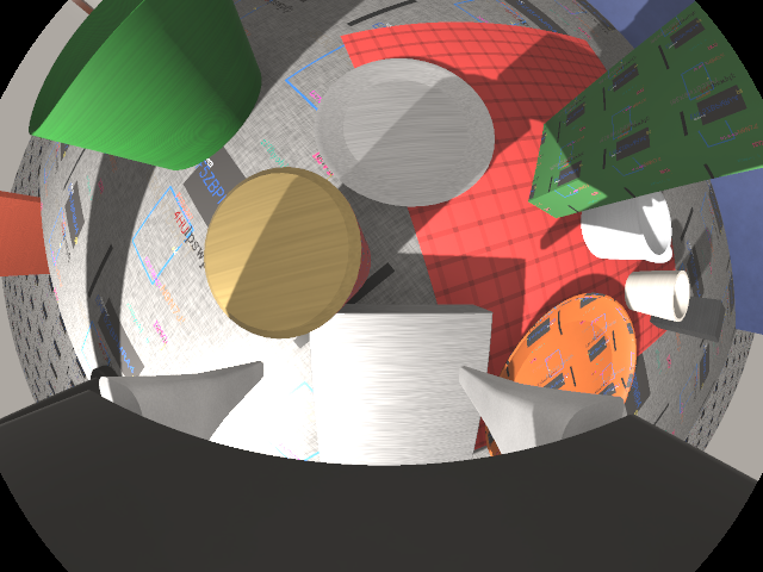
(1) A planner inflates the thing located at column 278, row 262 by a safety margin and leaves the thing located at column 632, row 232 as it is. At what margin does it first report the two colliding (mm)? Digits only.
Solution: 210
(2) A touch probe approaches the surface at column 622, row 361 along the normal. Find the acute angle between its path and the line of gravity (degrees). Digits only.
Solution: 28
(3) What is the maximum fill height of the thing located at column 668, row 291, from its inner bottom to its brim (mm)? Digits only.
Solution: 70
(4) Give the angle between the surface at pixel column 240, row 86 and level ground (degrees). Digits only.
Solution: 84
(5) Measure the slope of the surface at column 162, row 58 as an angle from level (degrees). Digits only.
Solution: 85
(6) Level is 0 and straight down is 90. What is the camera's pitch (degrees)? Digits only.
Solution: 86
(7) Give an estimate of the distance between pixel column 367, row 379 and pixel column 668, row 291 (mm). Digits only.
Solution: 294
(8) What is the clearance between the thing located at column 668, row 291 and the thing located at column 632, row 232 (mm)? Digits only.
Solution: 8
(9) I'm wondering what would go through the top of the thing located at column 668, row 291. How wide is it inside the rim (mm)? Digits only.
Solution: 46
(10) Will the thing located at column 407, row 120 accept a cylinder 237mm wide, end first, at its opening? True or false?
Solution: false
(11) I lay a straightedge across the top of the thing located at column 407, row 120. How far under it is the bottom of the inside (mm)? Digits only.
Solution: 9
